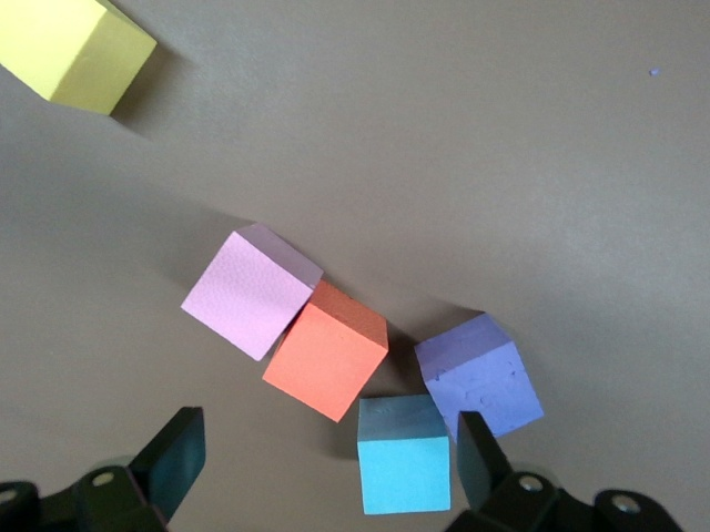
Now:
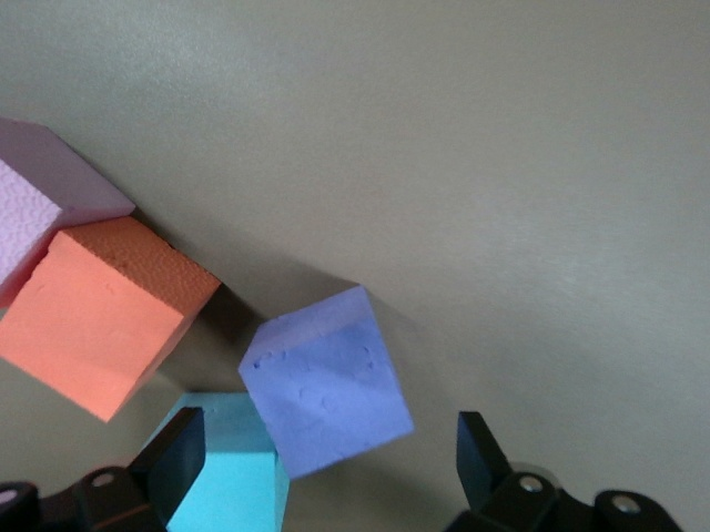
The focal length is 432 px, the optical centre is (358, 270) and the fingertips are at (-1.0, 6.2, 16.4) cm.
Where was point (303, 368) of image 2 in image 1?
[468, 378]
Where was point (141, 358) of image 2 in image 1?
[360, 380]
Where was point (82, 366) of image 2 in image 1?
[323, 387]
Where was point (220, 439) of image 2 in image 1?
[404, 430]
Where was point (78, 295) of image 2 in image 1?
[320, 342]
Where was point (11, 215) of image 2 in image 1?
[282, 297]
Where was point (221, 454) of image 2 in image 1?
[410, 440]
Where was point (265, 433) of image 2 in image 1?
[440, 423]
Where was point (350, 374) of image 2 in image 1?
[499, 380]
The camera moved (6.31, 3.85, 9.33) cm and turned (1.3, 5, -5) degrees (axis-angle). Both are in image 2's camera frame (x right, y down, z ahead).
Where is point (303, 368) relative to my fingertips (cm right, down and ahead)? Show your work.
Same point in image 1: (468, 378)
Lens distortion: small
Without the rotation = (468, 378) rotated by (-1.3, -5, 5) degrees = (419, 394)
Disparity in x = 419 - 303 = 116 px
Pixels from centre = 419 - 358 = 61 px
Depth = (focal length · move right - pixels from centre · move ahead) / disparity = (432 · 6.31 - 61 · 9.33) / 116 = (2725.92 - 569.13) / 116 = 2156.79 / 116 = 18.6 cm
Right of the camera = (x - centre x) · depth / focal length = (303 - 358) · 18.6 / 432 = -2.4 cm
Down from the camera = (y - centre y) · depth / focal length = (368 - 270) · 18.6 / 432 = 4.2 cm
Offset = (right, down, depth) - fingertips = (-2.4, 4.2, 18.6) - (-1.0, 6.2, 16.4) = (-1.4, -2.0, 2.2) cm
Between the fingers? no
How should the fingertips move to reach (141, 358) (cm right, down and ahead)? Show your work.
Same point in image 1: (360, 380)
Lens distortion: small
Without the rotation = (360, 380) rotated by (-1.3, -5, 5) degrees = (312, 389)
Disparity in x = 312 - 141 = 171 px
Pixels from centre = 312 - 358 = -46 px
Depth = (focal length · move right - pixels from centre · move ahead) / disparity = (432 · 6.31 - (-46) · 9.33) / 171 = (2725.92 - (-429.18)) / 171 = 3155.1 / 171 = 18.5 cm
Right of the camera = (x - centre x) · depth / focal length = (141 - 358) · 18.5 / 432 = -9.3 cm
Down from the camera = (y - centre y) · depth / focal length = (358 - 270) · 18.5 / 432 = 3.8 cm
Offset = (right, down, depth) - fingertips = (-9.3, 3.8, 18.5) - (-1.0, 6.2, 16.4) = (-8.3, -2.4, 2.1) cm
Between the fingers? no
